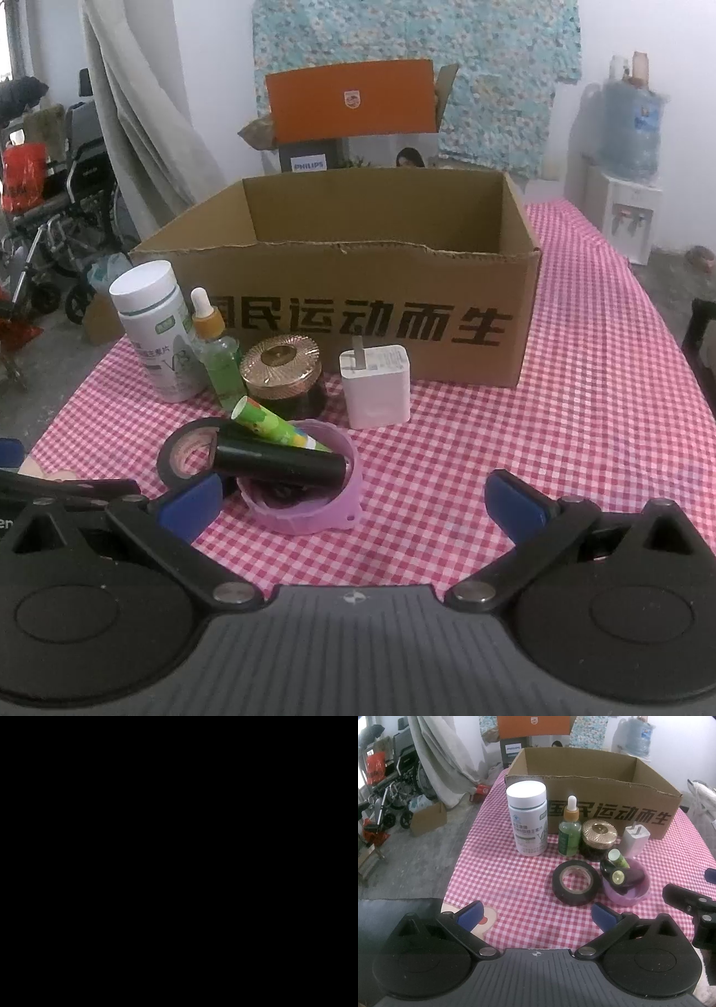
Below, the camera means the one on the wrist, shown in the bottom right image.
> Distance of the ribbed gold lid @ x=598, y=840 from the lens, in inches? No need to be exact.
About 9 in.
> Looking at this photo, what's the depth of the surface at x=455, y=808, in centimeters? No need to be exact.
About 125 cm.
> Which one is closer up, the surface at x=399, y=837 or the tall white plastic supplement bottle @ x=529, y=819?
The tall white plastic supplement bottle @ x=529, y=819.
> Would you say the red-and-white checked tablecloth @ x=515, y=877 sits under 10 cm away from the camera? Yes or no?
No.
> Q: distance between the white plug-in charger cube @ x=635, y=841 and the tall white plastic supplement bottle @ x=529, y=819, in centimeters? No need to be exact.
About 16 cm.
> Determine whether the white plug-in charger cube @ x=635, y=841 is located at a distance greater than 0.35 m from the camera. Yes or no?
No.
